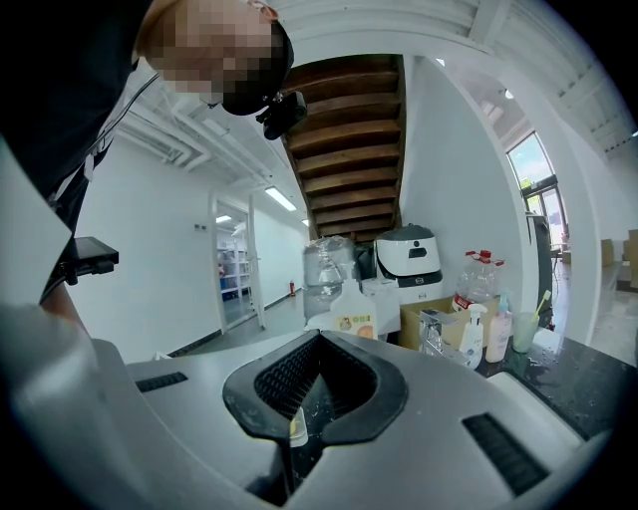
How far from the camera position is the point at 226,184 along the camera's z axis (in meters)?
2.111

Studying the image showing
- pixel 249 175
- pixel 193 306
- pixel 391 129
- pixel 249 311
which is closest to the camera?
pixel 391 129

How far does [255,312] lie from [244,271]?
33.73 inches

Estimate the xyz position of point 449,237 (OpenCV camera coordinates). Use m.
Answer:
(1.057, -0.178, 1.004)

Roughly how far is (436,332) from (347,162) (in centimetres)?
173.4

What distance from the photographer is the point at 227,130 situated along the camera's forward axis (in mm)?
1134

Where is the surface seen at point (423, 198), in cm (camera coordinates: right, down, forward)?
(108.1, -63.4, 133.3)

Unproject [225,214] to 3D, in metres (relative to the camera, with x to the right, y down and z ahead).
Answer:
(-1.690, -0.805, 2.403)

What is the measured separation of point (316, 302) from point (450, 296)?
1156 mm

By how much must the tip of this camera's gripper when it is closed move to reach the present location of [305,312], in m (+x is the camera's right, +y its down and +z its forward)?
(-0.127, 0.449, 1.271)

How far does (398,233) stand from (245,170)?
224.6 cm

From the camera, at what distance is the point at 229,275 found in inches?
97.15

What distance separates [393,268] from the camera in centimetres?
117.5

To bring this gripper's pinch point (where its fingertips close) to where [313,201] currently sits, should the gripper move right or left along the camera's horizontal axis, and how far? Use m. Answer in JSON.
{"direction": "left", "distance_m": 0.077}

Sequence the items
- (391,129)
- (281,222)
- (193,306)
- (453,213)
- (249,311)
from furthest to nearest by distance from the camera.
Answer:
(281,222), (249,311), (193,306), (391,129), (453,213)

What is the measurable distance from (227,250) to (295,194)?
73.68 inches

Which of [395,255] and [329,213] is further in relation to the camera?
[329,213]

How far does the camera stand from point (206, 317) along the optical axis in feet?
5.272

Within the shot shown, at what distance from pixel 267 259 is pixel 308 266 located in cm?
209.1

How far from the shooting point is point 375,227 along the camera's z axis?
2225 mm

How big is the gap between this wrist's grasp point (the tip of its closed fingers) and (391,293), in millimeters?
889

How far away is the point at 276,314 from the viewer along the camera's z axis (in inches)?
102.56

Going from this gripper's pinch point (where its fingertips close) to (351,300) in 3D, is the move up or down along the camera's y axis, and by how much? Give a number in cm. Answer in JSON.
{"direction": "down", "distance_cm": 3.0}

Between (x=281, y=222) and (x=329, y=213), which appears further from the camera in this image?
(x=281, y=222)

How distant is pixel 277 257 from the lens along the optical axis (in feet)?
11.844

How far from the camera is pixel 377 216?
2.198 metres
